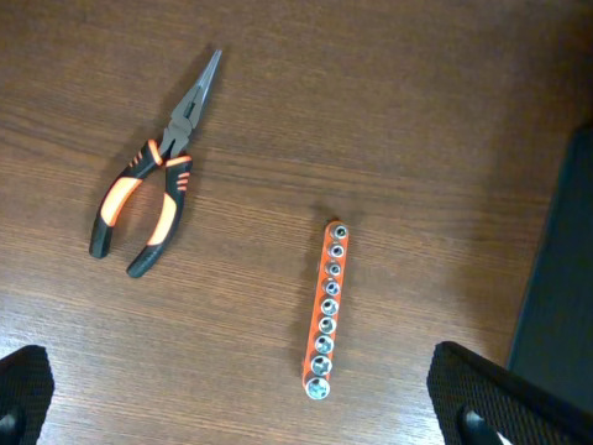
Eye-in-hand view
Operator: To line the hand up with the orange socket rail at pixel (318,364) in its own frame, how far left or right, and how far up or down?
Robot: 5.2 cm to the right, 13.5 cm down
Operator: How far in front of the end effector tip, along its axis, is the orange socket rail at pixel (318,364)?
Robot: 13.3 cm
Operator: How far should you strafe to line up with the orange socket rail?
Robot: 5.2 cm to the right
